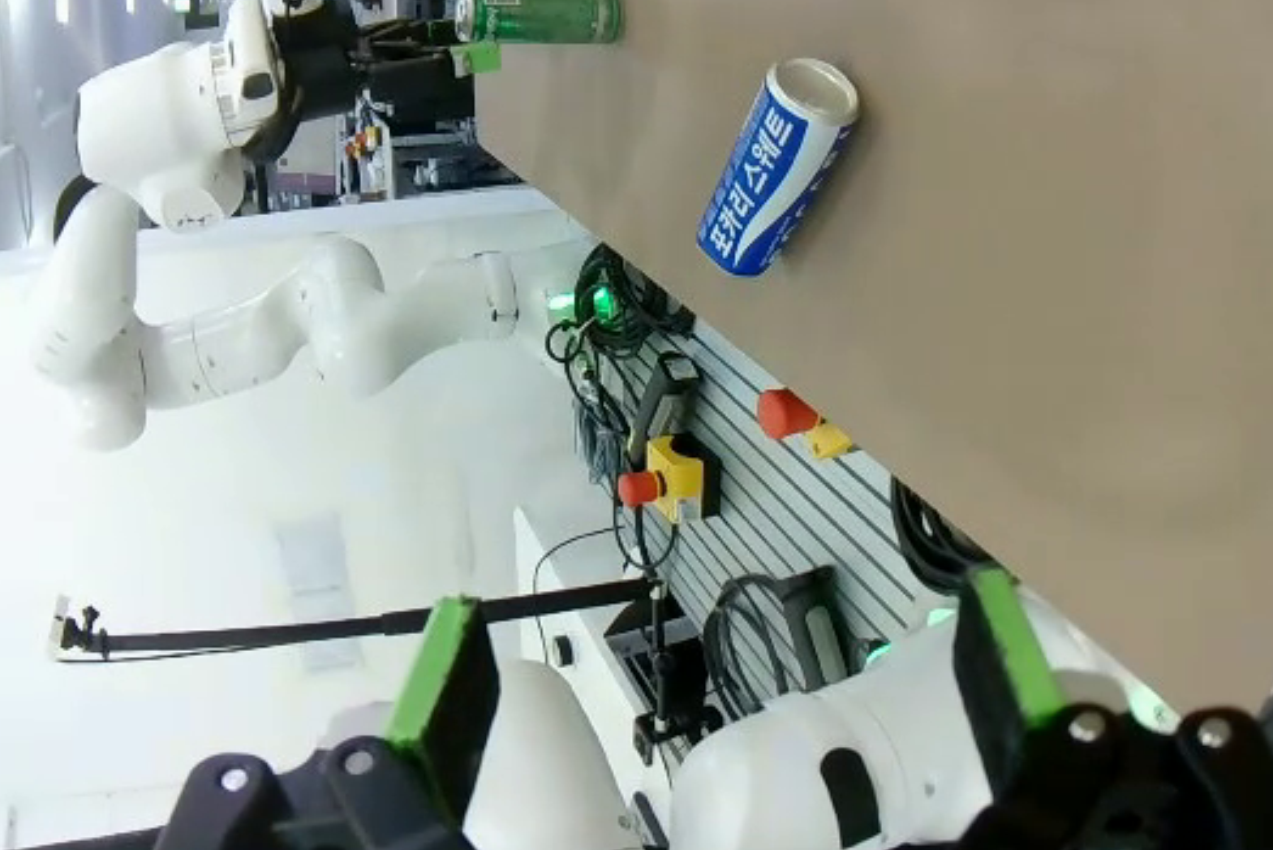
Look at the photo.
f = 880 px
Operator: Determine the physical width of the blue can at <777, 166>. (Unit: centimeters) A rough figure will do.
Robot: 5 cm
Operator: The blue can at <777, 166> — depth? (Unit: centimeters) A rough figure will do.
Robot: 46 cm
